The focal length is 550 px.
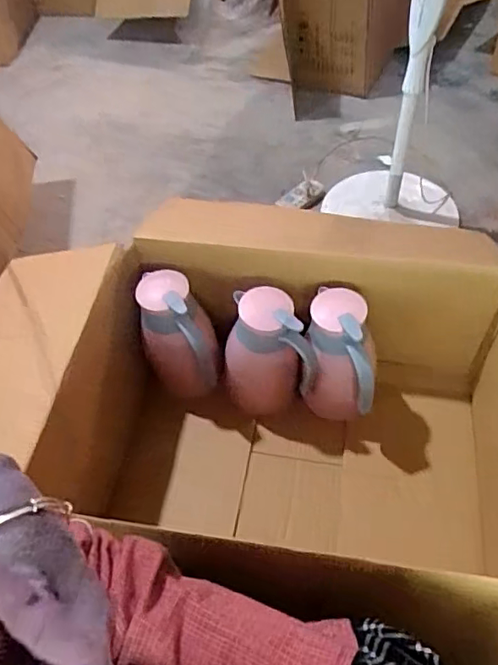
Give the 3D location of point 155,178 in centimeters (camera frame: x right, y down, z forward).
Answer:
(-29.6, -49.2, 175.6)

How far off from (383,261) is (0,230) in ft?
3.143

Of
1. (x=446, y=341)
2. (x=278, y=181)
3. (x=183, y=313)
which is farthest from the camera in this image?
(x=278, y=181)

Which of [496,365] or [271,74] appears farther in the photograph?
[271,74]

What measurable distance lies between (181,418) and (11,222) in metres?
0.715

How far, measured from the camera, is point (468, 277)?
2.828 ft

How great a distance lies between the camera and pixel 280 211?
3.604 ft

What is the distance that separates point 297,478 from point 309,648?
1.784 ft

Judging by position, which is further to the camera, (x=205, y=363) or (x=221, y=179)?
(x=221, y=179)

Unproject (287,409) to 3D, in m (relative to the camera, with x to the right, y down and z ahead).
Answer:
(0.069, 0.135, 0.975)

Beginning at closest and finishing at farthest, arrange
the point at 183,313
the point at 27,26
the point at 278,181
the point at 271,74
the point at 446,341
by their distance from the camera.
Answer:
the point at 183,313 < the point at 446,341 < the point at 278,181 < the point at 271,74 < the point at 27,26

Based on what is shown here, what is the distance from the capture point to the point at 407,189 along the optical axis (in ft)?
5.148

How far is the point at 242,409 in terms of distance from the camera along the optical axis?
980mm

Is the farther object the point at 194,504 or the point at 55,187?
the point at 55,187

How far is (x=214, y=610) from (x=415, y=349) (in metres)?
0.689

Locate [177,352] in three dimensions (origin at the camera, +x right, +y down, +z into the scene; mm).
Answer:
(-120, 33, 922)

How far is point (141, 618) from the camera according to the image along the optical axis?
1.451 feet

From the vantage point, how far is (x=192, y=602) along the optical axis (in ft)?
1.512

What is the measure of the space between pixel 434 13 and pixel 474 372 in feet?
2.411

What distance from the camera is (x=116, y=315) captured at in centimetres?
99.1

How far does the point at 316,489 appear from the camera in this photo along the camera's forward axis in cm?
95.6

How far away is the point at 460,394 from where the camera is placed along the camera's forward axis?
1.041 m

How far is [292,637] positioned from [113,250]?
665 millimetres
